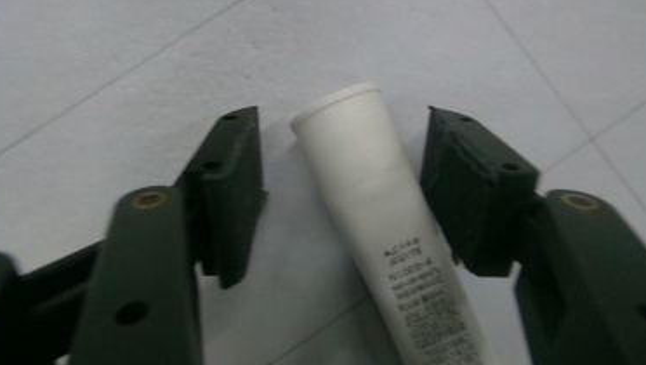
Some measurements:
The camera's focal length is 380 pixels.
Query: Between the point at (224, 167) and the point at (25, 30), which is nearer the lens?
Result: The point at (224, 167).
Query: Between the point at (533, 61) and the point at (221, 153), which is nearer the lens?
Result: The point at (221, 153).
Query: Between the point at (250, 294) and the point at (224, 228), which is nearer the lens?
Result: The point at (224, 228).
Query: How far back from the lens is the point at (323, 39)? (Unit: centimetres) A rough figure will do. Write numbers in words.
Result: Eleven centimetres.
